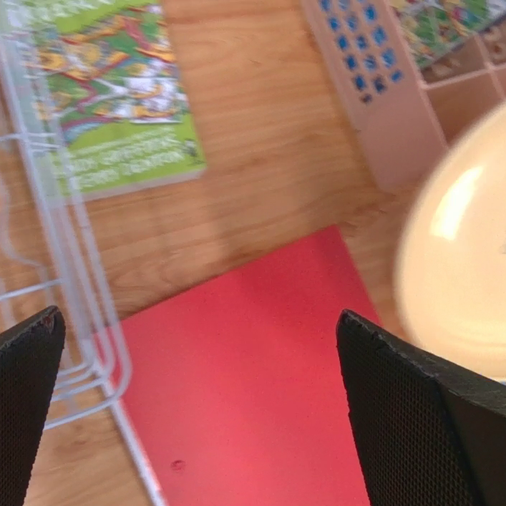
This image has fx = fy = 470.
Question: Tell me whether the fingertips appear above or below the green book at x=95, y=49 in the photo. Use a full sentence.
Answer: In the photo, the fingertips are below the green book at x=95, y=49.

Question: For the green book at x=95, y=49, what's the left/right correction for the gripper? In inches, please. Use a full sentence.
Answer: I need to move sideways to line up with the green book at x=95, y=49, and the move is 3.3 in to the left.

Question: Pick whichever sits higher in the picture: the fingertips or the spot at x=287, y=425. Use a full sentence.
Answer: In the picture, the fingertips appear higher than the spot at x=287, y=425.

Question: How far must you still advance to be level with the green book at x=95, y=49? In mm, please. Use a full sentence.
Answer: The forward distance from the fingertips along the tool axis to the green book at x=95, y=49 is 277 mm.

